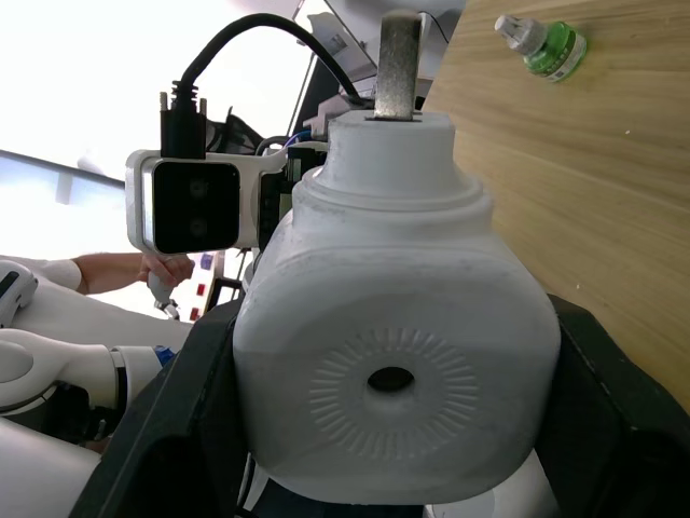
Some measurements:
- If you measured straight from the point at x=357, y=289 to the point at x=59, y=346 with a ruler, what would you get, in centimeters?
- Approx. 34.3 cm
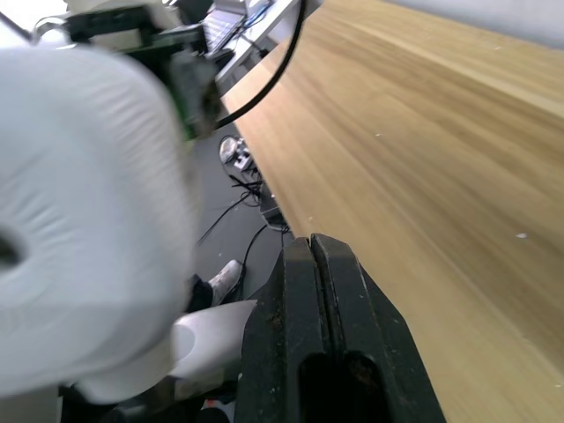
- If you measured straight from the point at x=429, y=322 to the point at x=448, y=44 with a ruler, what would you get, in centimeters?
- Approx. 30.8 cm
